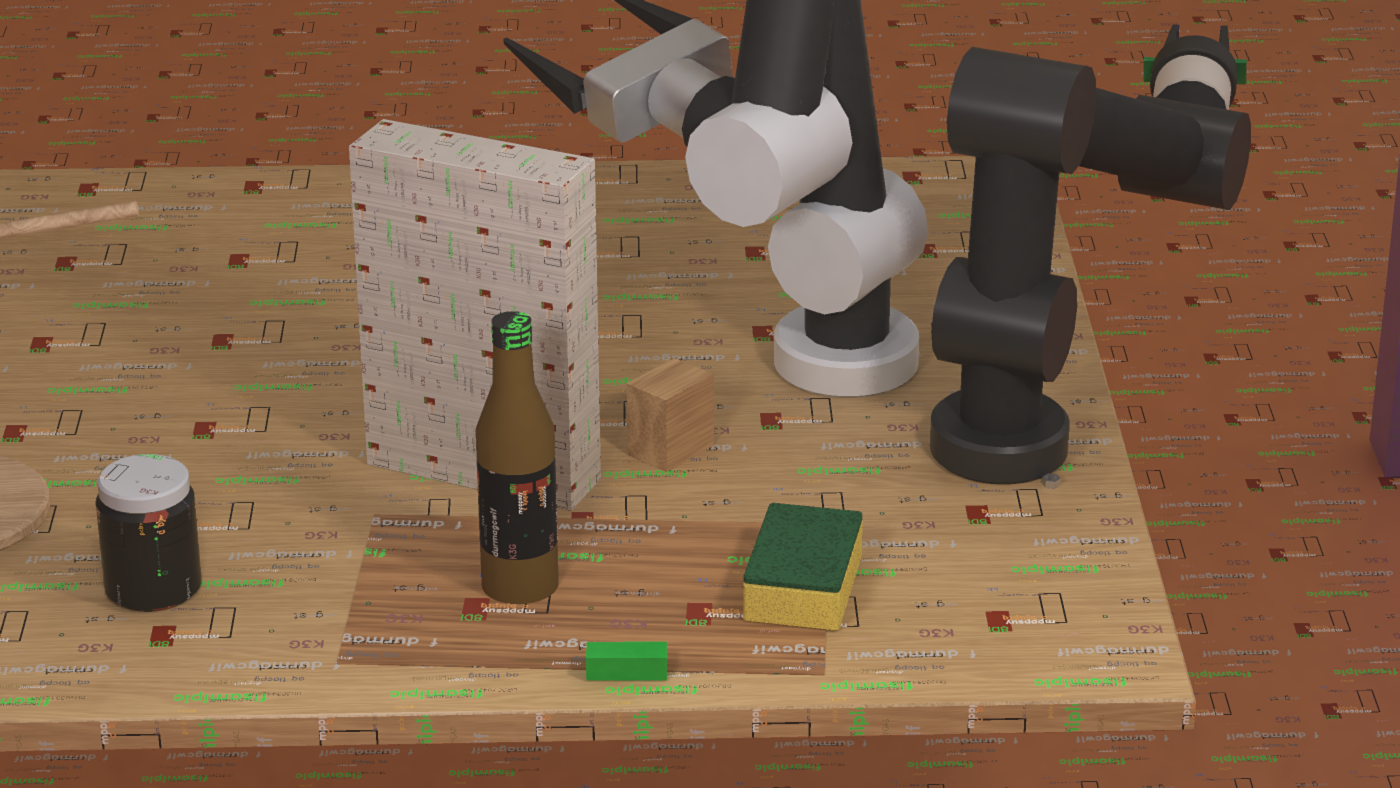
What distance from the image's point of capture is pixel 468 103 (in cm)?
509.7

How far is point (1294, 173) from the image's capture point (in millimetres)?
4873

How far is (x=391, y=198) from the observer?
2.678 m

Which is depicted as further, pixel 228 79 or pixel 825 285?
pixel 228 79

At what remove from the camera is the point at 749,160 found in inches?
108.36

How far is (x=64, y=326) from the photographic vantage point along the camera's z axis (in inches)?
119.28

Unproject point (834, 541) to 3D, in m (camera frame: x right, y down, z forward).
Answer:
(0.104, 0.114, 2.622)

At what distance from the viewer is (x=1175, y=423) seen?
166.66 inches

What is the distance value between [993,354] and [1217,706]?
106.7 cm

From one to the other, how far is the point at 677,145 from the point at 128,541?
2.464m

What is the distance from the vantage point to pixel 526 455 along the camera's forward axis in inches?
100.74

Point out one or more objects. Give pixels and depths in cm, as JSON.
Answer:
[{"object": "box", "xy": [460, 269], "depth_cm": 268.2}, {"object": "sponge", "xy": [803, 566], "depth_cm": 259.0}]

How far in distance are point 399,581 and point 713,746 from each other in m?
1.027

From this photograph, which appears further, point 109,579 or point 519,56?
point 519,56

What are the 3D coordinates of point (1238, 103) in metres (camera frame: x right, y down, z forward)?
(0.806, -0.435, 5.090)

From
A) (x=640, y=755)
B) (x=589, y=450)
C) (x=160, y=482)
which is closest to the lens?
(x=160, y=482)

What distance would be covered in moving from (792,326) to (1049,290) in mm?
304

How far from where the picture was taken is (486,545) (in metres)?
2.609
